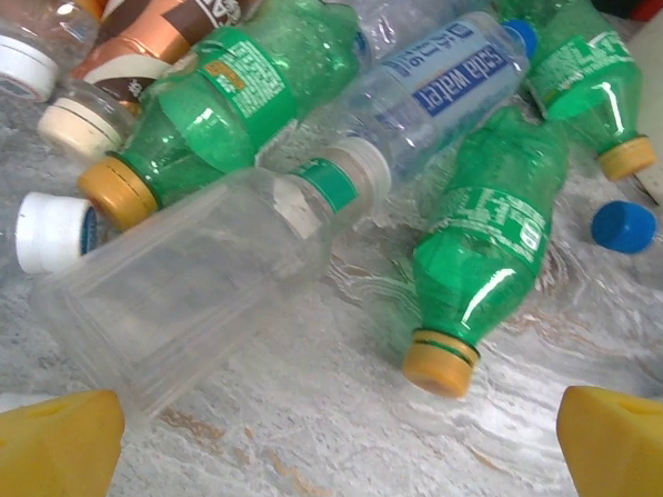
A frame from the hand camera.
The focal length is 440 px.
The distance of pixel 159,6 from the green yellow-capped bottle @ 476,250 is about 18.5 cm.
The depth of pixel 646,116 exceeds that of pixel 279,301 by 13.2 cm.
The z-distance from the camera to the green yellow-capped bottle @ 476,250 is 19.7 cm.
The range from the camera to pixel 159,6 is 20.1 cm.
The photo places pixel 68,198 at a depth of 16.6 cm.
